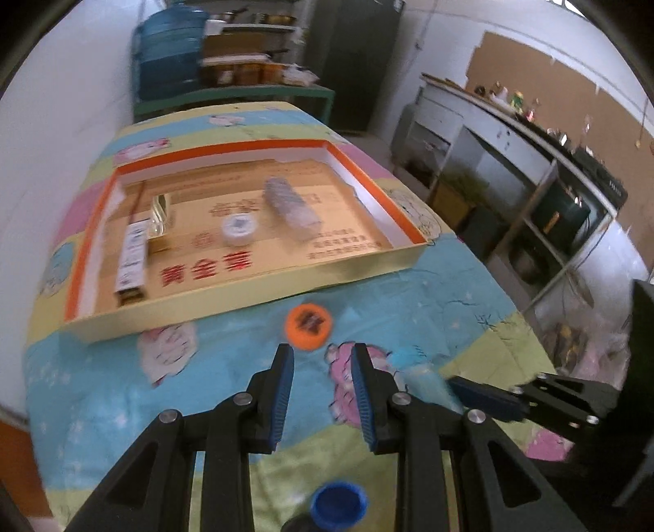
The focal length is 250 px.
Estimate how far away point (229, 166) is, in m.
0.287
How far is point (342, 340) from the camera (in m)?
0.173
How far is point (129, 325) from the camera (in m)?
0.130
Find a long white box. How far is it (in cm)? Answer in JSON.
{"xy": [133, 262], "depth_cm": 15.8}
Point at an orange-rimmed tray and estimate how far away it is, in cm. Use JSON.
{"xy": [245, 299], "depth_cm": 16.4}
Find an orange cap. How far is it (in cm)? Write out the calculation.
Location: (309, 323)
Endpoints: (288, 314), (327, 339)
Apparent size = sqrt((327 - 288)^2 + (339 - 314)^2) = 46 px
Physical size ≈ 3.0 cm
Distance from the camera = focal length * physical size / apparent size = 250 * 3.0 / 46 = 16.3 cm
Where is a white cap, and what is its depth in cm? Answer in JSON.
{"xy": [238, 230], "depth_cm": 19.9}
